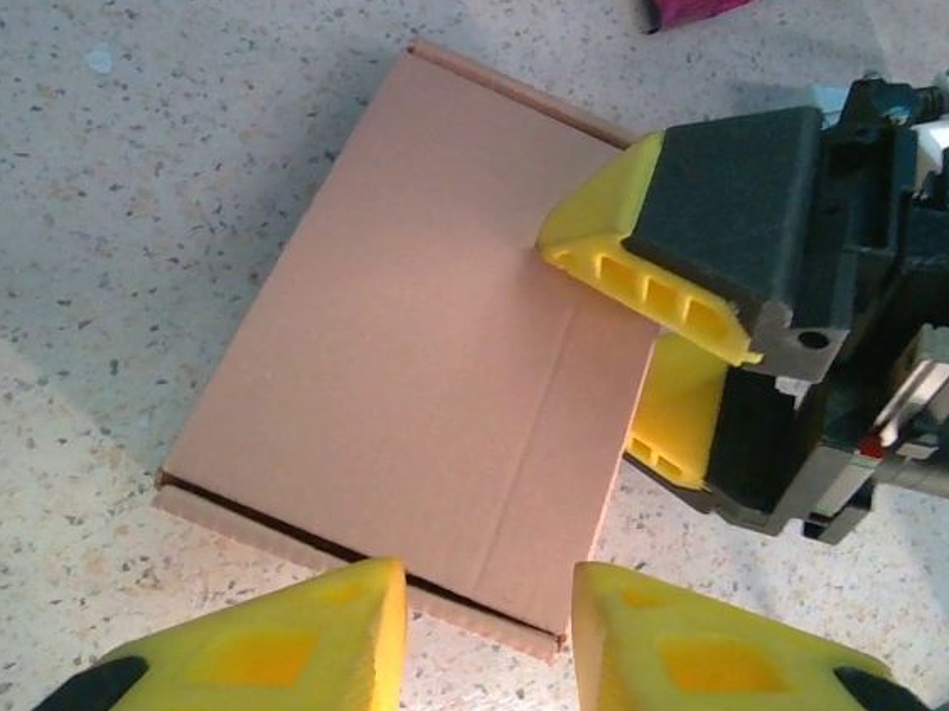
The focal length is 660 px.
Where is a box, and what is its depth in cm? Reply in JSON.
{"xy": [418, 400], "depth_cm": 16.2}
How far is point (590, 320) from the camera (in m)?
0.18
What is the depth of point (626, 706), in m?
0.06
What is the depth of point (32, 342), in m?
0.17
